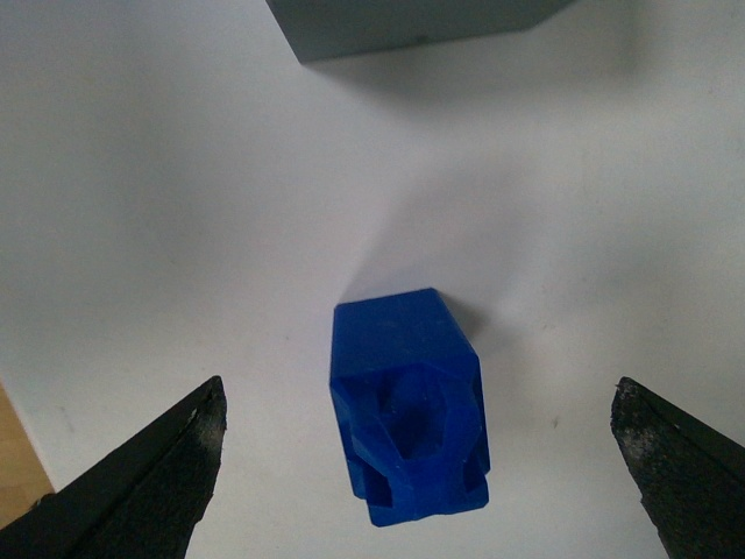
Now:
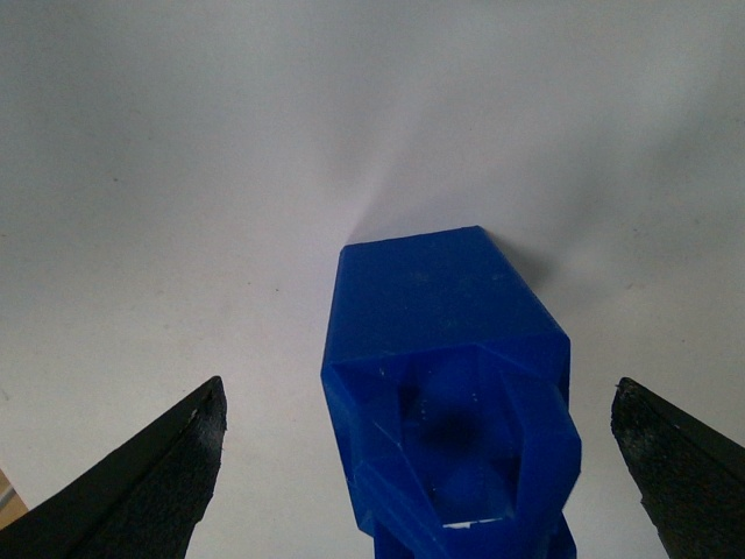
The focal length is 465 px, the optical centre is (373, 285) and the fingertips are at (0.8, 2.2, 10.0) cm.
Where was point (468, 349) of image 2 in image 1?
[418, 365]
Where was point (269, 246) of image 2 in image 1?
[282, 306]
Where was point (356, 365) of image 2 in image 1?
[350, 376]
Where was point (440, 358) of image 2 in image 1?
[402, 372]
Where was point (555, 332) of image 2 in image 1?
[470, 353]
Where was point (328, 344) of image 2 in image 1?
[332, 364]
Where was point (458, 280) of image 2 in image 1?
[414, 324]
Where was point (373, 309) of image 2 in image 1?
[360, 346]
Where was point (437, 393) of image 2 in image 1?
[400, 394]
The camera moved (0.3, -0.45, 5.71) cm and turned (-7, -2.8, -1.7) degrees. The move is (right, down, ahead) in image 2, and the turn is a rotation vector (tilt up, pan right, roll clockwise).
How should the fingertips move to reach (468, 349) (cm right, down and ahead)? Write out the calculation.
In image 1: (418, 365)
Lens distortion: small
With the camera's turn undone = (418, 365) rotated by (7, 2.8, 1.7) degrees = (439, 309)
Shift in y = 309 - 349 = -40 px
Pixels from centre = 309 - 285 = 24 px
Depth = (focal length * move down - pixels from centre * move ahead) / shift = (465 * (-0.45) - 24 * 5.71) / (-40) = (-209.25 - 137.04) / (-40) = -346.29 / (-40) = 8.7 cm
Right of the camera = (x - centre x) * depth / focal length = (468 - 373) * 8.7 / 465 = 1.8 cm
Down from the camera = (y - centre y) * depth / focal length = (349 - 285) * 8.7 / 465 = 1.2 cm
Offset = (right, down, depth) - fingertips = (1.8, 1.2, 8.7) - (0.8, 2.2, 10.0) = (1.0, -1.0, -1.3) cm
Between the fingers? maybe
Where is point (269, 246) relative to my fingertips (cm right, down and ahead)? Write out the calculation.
In image 1: (282, 306)
Lens distortion: small
With the camera's turn undone = (282, 306) rotated by (7, 2.8, 1.7) degrees = (305, 247)
Shift in x = 305 - 269 = 36 px
Pixels from centre = 305 - 373 = -68 px
Depth = (focal length * move right - pixels from centre * move ahead) / shift = (465 * 0.3 - (-68) * 5.71) / 36 = (139.5 - (-388.28)) / 36 = 527.78 / 36 = 14.7 cm
Right of the camera = (x - centre x) * depth / focal length = (269 - 373) * 14.7 / 465 = -3.3 cm
Down from the camera = (y - centre y) * depth / focal length = (246 - 285) * 14.7 / 465 = -1.2 cm
Offset = (right, down, depth) - fingertips = (-3.3, -1.2, 14.7) - (0.8, 2.2, 10.0) = (-4.1, -3.4, 4.7) cm
Between the fingers? no
